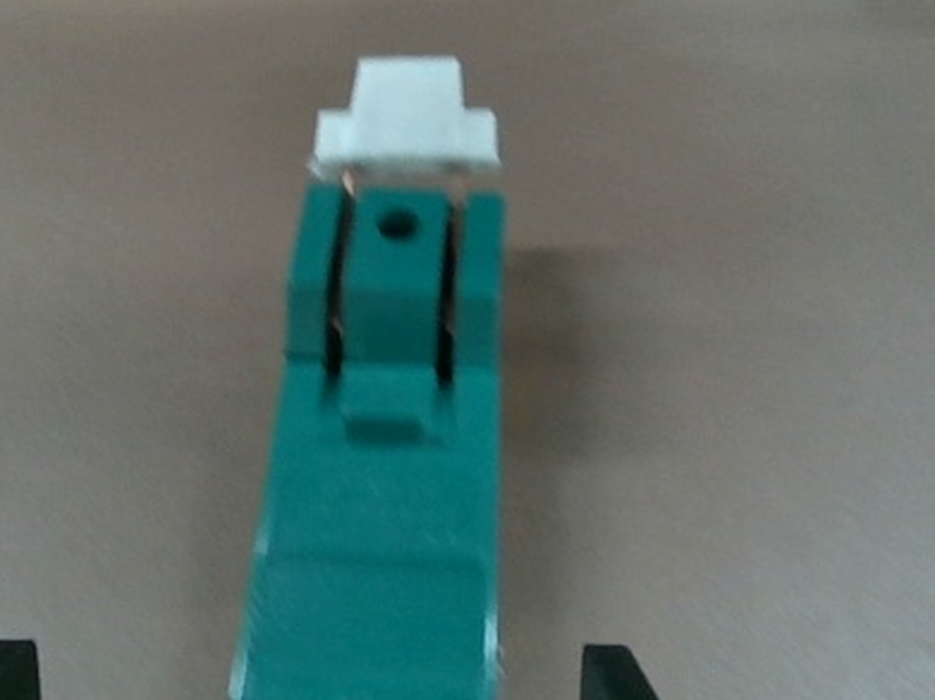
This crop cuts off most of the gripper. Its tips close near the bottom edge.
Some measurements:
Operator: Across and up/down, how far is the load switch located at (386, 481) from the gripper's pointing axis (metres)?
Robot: 0.014 right; 0.037 up
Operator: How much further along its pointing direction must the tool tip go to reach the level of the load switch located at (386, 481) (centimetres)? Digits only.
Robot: 1.0
